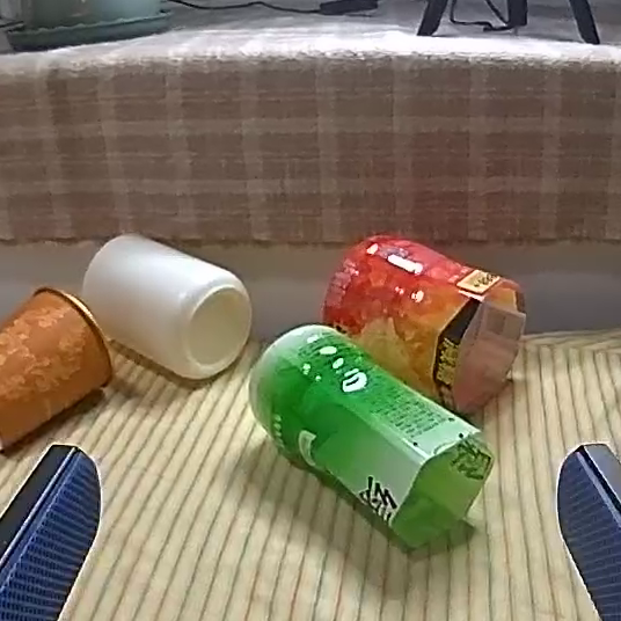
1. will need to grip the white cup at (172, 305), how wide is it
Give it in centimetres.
About 6.8 cm.
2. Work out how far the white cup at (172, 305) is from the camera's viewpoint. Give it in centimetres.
41.1 cm from the camera.
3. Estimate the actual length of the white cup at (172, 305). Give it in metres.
Around 0.113 m long.
